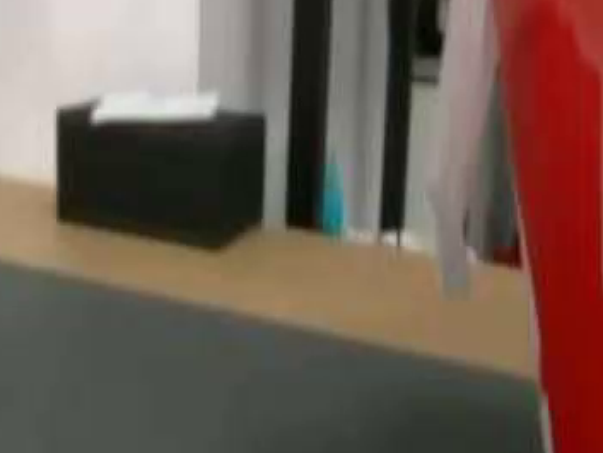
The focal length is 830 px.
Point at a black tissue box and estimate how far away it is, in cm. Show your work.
Pixel: (183, 182)
Edges: (57, 170), (263, 183)
Size in pixels = √((263 - 57)² + (183 - 170)²) = 206 px
Real size ≈ 22.8 cm
Distance from the camera = focal length · real size / size in pixels = 830 · 22.8 / 206 = 91.9 cm
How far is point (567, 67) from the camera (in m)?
0.26
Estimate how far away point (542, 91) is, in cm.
26.8
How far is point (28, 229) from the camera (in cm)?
91.2
